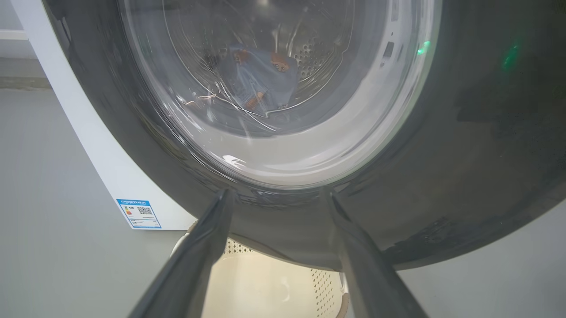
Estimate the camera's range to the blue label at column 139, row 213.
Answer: 45.9 centimetres
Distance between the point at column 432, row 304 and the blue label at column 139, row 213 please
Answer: 66.4 centimetres
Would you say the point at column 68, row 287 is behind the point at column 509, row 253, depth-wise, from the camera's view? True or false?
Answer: false
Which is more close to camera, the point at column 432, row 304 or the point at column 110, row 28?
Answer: the point at column 110, row 28
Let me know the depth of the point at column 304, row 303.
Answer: 44.9 centimetres
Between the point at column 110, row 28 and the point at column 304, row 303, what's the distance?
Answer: 56.6 centimetres
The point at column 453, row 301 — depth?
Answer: 46.3 centimetres
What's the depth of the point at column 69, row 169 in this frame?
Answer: 62.8 centimetres
